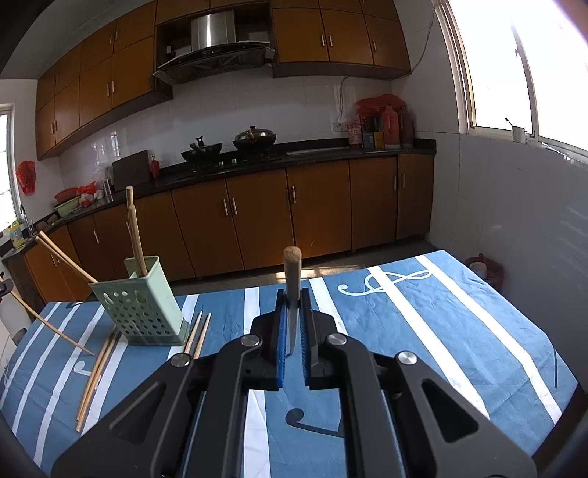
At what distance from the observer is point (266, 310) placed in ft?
1.290

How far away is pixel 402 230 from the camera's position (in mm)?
1668

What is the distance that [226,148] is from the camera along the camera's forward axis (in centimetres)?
175.7

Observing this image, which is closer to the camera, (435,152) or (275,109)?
(435,152)

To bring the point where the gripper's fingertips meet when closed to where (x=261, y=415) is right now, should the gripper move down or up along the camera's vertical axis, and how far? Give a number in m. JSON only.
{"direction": "down", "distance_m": 0.175}

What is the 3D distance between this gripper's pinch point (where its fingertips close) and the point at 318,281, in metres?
0.335

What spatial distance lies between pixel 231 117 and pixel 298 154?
2.224 feet

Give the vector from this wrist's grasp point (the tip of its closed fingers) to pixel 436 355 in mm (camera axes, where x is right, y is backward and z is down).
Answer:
(203, -117, 131)

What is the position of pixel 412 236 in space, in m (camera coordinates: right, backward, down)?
(1.068, -1.846, -0.018)

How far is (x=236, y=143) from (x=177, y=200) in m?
0.568

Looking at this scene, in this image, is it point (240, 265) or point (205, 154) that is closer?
point (205, 154)

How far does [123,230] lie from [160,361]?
1482 mm

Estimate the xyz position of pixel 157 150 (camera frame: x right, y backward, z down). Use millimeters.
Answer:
(-1206, -1646, -785)

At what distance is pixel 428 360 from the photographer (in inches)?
9.54

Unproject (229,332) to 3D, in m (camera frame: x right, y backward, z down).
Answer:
(-0.107, -0.345, 0.156)

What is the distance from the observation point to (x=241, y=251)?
1.543 m

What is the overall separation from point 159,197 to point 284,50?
4.390ft

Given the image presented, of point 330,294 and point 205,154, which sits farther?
point 205,154

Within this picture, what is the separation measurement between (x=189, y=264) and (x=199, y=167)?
0.719 metres

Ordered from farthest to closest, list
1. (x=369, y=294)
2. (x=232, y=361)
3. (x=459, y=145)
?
(x=459, y=145) → (x=369, y=294) → (x=232, y=361)

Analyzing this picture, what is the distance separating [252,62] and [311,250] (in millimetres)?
1582

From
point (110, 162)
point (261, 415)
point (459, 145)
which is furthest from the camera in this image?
point (110, 162)

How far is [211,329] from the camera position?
35.2 centimetres

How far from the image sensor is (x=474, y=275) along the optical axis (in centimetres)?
38.4

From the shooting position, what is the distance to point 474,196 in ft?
3.717

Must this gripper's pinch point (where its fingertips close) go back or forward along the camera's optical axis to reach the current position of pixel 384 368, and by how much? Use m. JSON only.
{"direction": "back", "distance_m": 0.060}

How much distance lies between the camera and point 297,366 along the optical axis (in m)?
0.278
